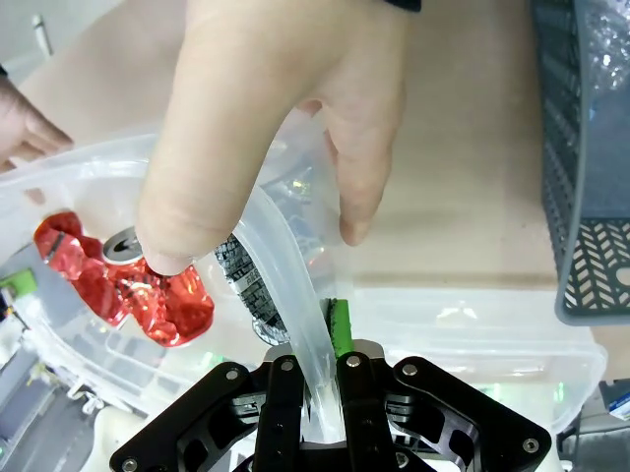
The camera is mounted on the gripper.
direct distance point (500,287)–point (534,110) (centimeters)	20
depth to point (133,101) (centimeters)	35
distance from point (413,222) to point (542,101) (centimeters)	17
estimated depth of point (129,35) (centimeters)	30
